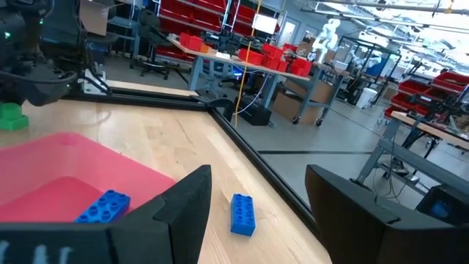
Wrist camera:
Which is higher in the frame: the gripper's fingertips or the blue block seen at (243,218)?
the gripper's fingertips
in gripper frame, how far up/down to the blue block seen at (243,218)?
17.8 centimetres down
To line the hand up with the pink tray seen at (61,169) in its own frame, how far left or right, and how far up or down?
25.3 centimetres left / 10.6 centimetres down
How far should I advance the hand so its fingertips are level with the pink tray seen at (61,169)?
19.1 centimetres
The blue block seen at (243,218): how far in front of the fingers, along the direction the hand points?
17.9 centimetres
